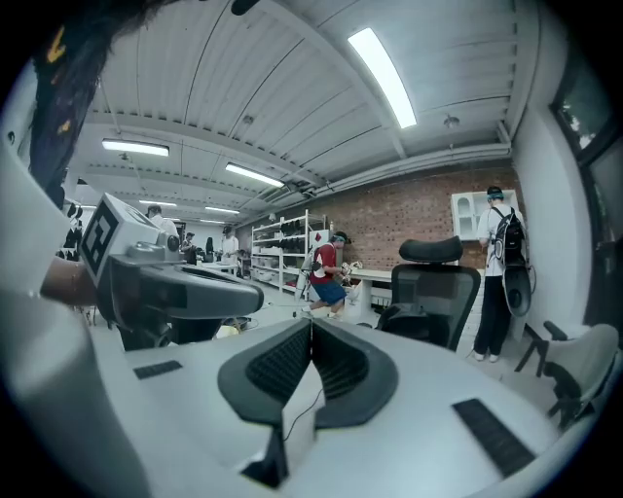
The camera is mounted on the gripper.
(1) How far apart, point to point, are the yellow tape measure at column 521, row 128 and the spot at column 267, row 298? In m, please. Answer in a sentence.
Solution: The camera can't see the yellow tape measure from here.
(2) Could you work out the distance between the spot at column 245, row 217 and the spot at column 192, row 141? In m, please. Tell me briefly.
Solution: Just about 4.1 m.
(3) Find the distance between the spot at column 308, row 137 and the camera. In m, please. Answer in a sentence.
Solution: I'd say 2.0 m.
